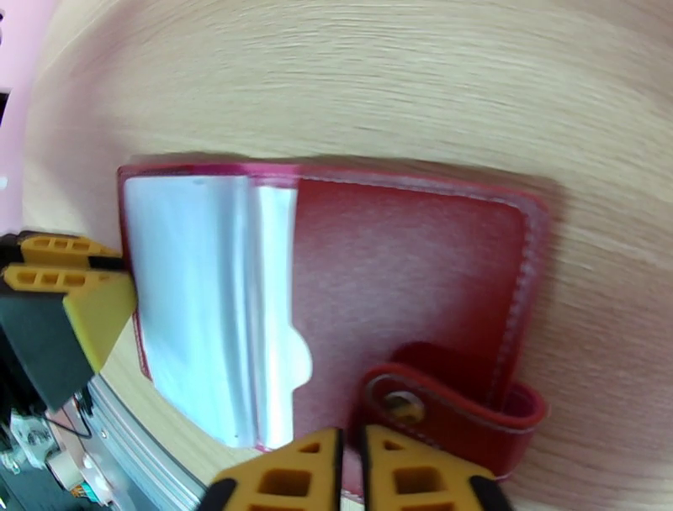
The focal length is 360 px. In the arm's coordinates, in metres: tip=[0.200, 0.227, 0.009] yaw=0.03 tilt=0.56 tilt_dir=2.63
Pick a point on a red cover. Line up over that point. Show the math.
Red cover: pixel (416, 276)
Spot straight below the gripper: (367, 430)
Gap right in the picture ≈ 0.013 m
Gap up in the picture ≈ 0.049 m
Picture right, in the arm's axes = (cos(yaw), sin(yaw)) = (cos(0.03), sin(0.03)) = (1.000, 0.030)
Picture up, in the arm's axes = (-sin(yaw), cos(yaw)) = (-0.030, 1.000)
Move = gap right * picture right + gap up * picture up = 0.013 * (1.000, 0.030) + 0.049 * (-0.030, 1.000) = (0.012, 0.049) m
Target = tip + move = (0.200, 0.227) + (0.012, 0.049) = (0.212, 0.276) m
Distance to move = sqrt(0.012^2 + 0.049^2) = 0.050 m
Lined up to begin with (within 0.02 m)? 0.050 >= 0.02, so no
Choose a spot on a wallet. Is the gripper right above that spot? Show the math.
Wallet: pixel (311, 298)
Spot straight below the gripper: (367, 430)
Gap right in the picture ≈ -0.013 m
Gap up in the picture ≈ 0.040 m
Picture right, in the arm's axes = (cos(yaw), sin(yaw)) = (cos(0.03), sin(0.03)) = (1.000, 0.030)
Picture up, in the arm's axes = (-sin(yaw), cos(yaw)) = (-0.030, 1.000)
Move = gap right * picture right + gap up * picture up = -0.013 * (1.000, 0.030) + 0.040 * (-0.030, 1.000) = (-0.014, 0.040) m
Target = tip + move = (0.200, 0.227) + (-0.014, 0.040) = (0.186, 0.267) m
Distance to move = sqrt((-0.014)^2 + 0.040^2) = 0.042 m
Lined up (within 0.02 m)? 0.042 >= 0.02, so no
